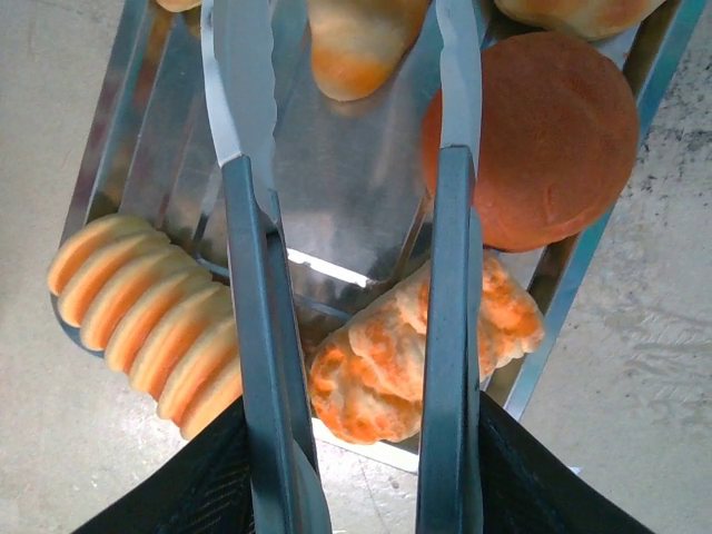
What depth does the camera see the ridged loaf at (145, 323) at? Approximately 0.188 m.
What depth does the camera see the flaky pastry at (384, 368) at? Approximately 0.191 m.
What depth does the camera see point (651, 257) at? Approximately 0.225 m.
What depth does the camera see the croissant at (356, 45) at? Approximately 0.190 m.
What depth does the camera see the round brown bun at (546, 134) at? Approximately 0.170 m.
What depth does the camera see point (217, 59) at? Approximately 0.099 m.
